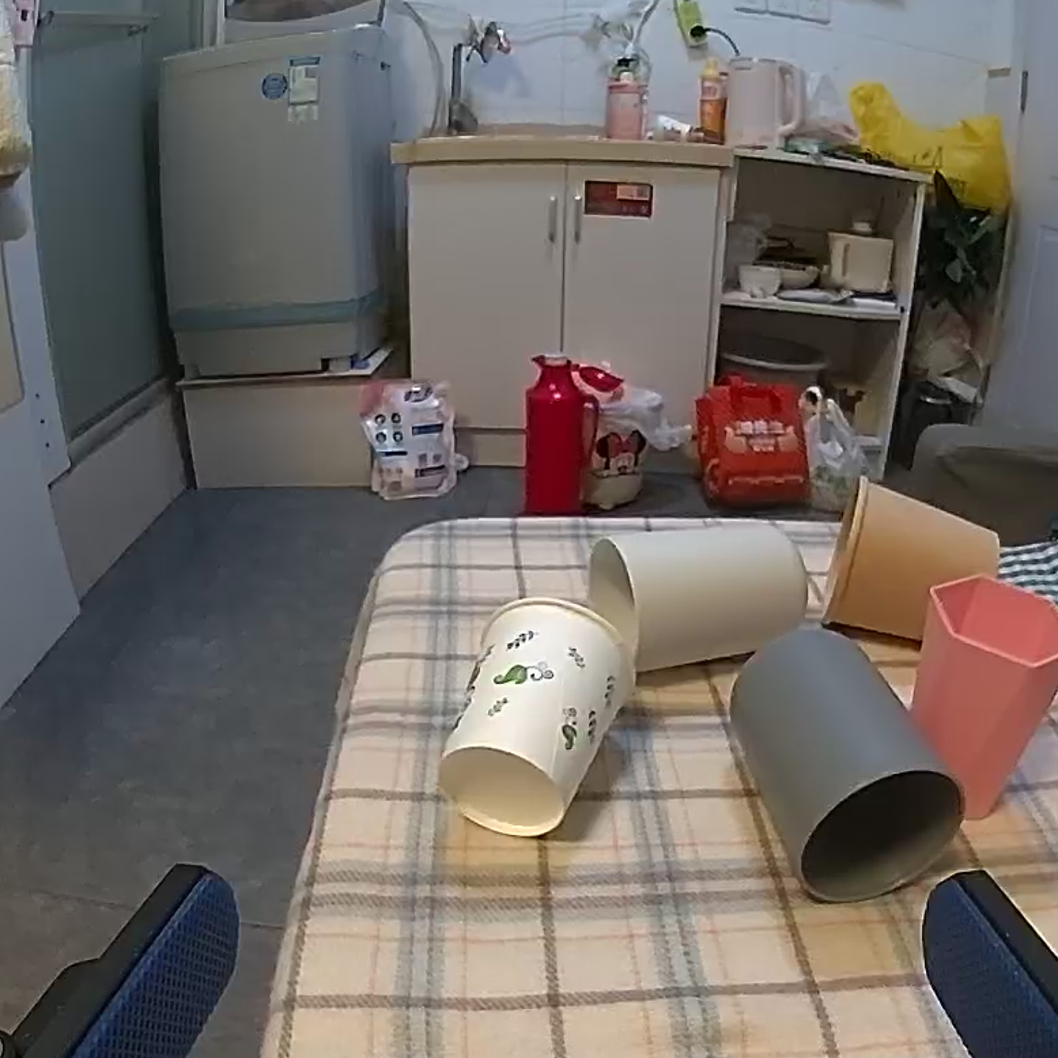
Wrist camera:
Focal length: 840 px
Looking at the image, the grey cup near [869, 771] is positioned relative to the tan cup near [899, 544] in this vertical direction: down.
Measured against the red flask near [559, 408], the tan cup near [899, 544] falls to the right in the image.
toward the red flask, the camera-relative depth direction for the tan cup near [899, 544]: farther
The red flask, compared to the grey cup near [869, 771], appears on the left side in the image.
